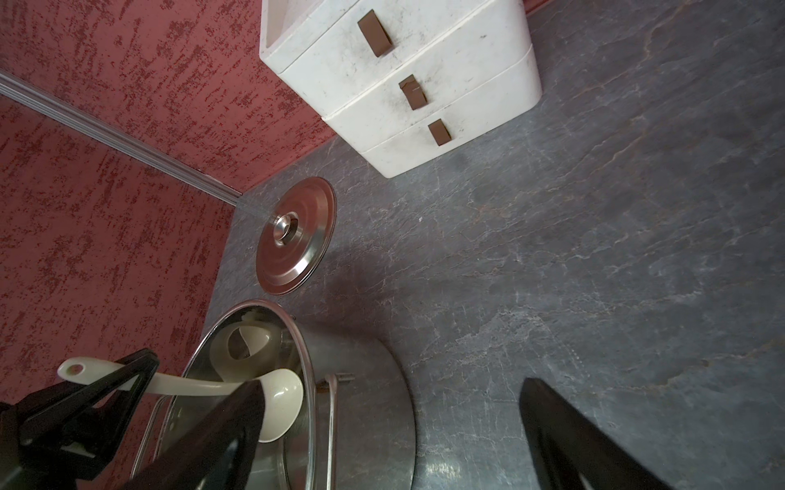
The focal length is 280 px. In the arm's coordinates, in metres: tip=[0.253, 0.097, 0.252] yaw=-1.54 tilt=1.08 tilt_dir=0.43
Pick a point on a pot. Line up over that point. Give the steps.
Pot: pixel (347, 444)
Where the gripper would land: (534, 396)
Offset right in the image ≈ -0.130 m
Offset up in the image ≈ -0.035 m
Image right, in the arm's axes = (cos(yaw), sin(yaw)) = (cos(-1.54), sin(-1.54)) = (0.031, -1.000)
Image up, in the arm's axes = (-sin(yaw), cos(yaw)) = (1.000, 0.031)
Move = offset right · image right + offset up · image up = -0.130 · (0.031, -1.000) + (-0.035) · (1.000, 0.031) = (-0.039, 0.129) m
Target = tip + move = (0.253, 0.097) + (-0.039, 0.129) = (0.214, 0.226) m
Length of the move = √((-0.039)² + 0.129²) = 0.135 m
Lined up to begin with (within 0.02 m)? 0.135 ≥ 0.02, so no
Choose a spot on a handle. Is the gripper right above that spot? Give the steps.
Handle: pixel (372, 29)
Where the gripper would land: (534, 396)
Offset right in the image ≈ -0.045 m
Offset up in the image ≈ 0.314 m
Image right, in the arm's axes = (cos(yaw), sin(yaw)) = (cos(-1.54), sin(-1.54)) = (0.031, -1.000)
Image up, in the arm's axes = (-sin(yaw), cos(yaw)) = (1.000, 0.031)
Move = offset right · image right + offset up · image up = -0.045 · (0.031, -1.000) + 0.314 · (1.000, 0.031) = (0.313, 0.055) m
Target = tip + move = (0.253, 0.097) + (0.313, 0.055) = (0.566, 0.152) m
Length of the move = √(0.313² + 0.055²) = 0.318 m
Lined up (within 0.02 m)? 0.318 ≥ 0.02, so no
